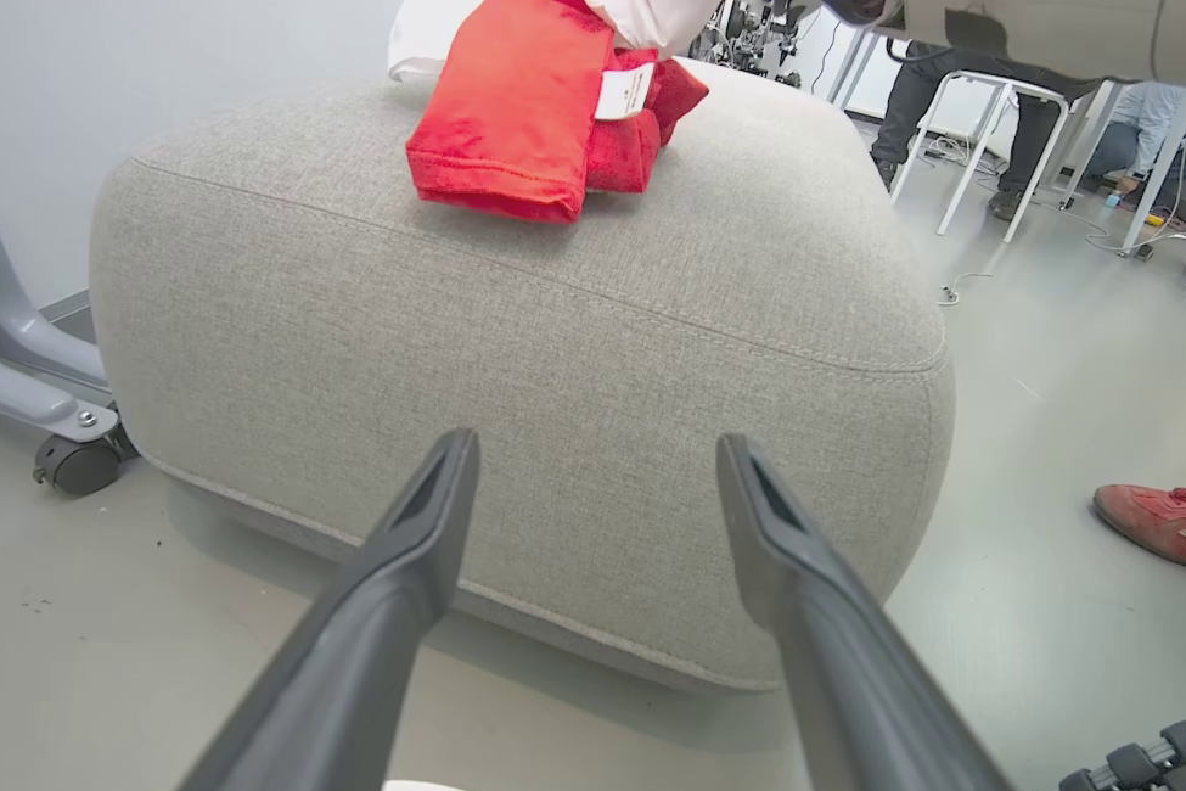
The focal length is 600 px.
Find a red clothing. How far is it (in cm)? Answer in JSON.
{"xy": [513, 108], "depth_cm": 29.8}
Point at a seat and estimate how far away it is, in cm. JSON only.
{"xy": [530, 353], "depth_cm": 30.1}
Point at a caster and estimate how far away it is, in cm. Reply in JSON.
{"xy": [80, 466], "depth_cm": 52.9}
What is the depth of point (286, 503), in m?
0.41
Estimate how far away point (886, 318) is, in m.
0.31
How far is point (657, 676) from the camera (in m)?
0.41
